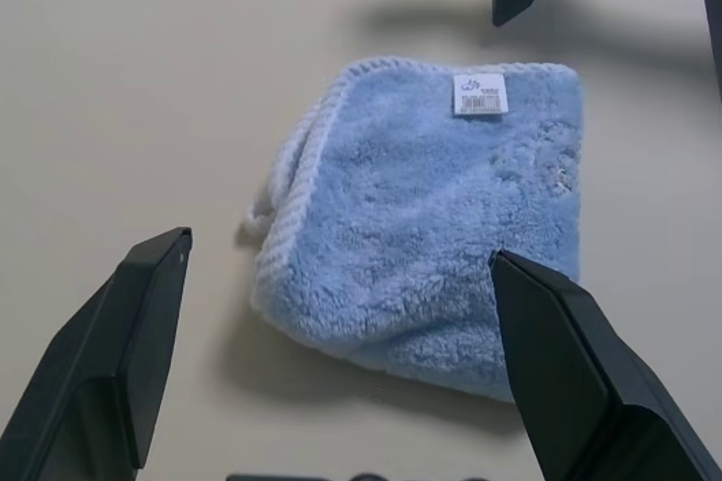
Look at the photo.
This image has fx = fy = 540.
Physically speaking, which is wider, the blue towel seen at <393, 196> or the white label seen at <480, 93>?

The blue towel.

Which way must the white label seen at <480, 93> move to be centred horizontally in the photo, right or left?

Left.

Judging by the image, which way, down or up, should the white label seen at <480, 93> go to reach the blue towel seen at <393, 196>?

Down.

